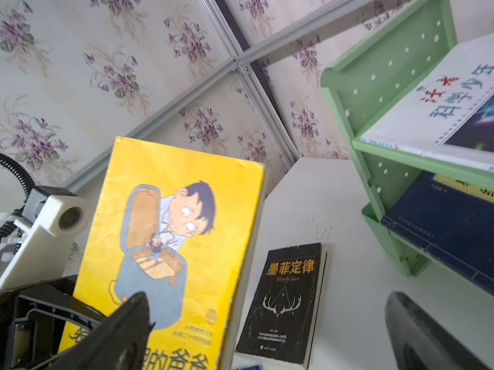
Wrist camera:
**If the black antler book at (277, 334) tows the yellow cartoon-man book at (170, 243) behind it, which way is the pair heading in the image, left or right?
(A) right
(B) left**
(A) right

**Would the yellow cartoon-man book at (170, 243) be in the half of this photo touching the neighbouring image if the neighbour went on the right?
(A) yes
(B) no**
(B) no

